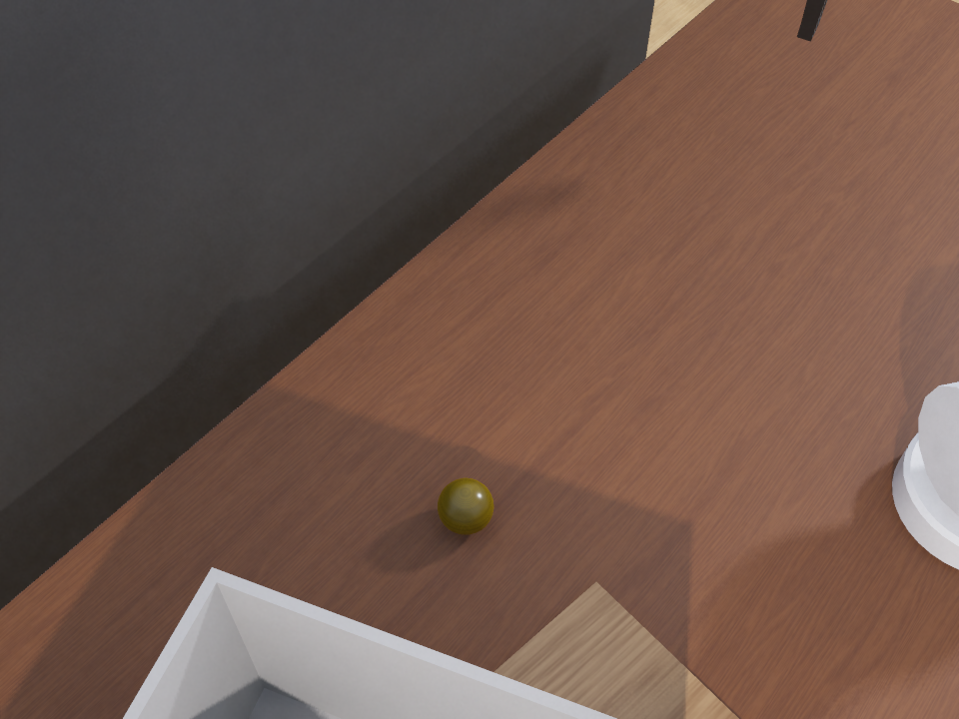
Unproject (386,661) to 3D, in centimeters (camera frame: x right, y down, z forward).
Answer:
(-5.2, 16.9, 58.4)

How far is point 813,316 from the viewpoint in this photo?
93.2 centimetres

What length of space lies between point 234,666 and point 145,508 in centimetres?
20.6

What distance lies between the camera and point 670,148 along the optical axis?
1.067 m

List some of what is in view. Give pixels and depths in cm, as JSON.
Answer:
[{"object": "ball", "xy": [466, 506], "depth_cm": 76.8}]

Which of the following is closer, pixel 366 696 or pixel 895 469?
pixel 366 696

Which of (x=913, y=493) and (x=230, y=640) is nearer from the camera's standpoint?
(x=230, y=640)

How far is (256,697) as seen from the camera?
710 mm

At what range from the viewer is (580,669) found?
0.732 meters

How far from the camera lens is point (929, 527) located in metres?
0.772

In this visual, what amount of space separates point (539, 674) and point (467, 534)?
11.6 cm

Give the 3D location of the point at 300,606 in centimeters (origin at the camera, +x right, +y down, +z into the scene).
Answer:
(-10.0, 13.7, 57.9)

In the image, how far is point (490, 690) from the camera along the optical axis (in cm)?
55.8

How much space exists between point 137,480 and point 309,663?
21.90 inches

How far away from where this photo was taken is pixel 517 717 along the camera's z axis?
575mm

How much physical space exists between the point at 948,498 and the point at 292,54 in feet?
2.222

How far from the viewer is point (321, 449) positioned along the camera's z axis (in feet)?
2.771

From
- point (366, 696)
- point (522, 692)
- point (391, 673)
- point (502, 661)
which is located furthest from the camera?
point (502, 661)
